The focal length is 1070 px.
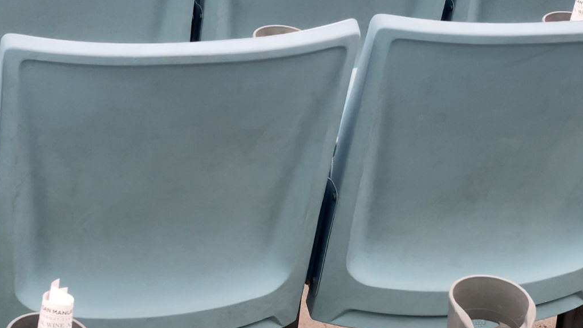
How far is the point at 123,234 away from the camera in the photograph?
1.60 metres

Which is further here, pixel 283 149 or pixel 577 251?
pixel 577 251

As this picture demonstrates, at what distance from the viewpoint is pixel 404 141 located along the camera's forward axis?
5.37 ft

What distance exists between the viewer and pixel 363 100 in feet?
5.16

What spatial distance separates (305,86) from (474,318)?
1.29 feet

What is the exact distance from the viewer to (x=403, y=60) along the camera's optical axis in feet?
5.02

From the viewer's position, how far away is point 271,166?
5.23ft

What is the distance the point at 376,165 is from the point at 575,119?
0.31m

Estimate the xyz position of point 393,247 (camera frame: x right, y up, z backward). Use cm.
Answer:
(17, -14, -178)

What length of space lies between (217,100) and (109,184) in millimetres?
209

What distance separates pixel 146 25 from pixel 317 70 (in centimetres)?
86

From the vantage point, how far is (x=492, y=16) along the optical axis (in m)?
2.53

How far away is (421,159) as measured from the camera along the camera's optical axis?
5.49 feet

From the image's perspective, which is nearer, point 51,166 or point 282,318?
point 51,166

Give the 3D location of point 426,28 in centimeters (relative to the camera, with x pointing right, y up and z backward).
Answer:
(19, 19, -149)

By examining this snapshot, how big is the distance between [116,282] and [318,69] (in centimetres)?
47

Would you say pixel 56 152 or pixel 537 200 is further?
pixel 537 200

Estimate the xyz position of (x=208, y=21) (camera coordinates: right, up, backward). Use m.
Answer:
(-0.18, 0.32, -2.34)

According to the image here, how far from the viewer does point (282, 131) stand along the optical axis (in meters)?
1.55

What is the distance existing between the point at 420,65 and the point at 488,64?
99 millimetres

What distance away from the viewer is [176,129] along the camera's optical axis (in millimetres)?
1475
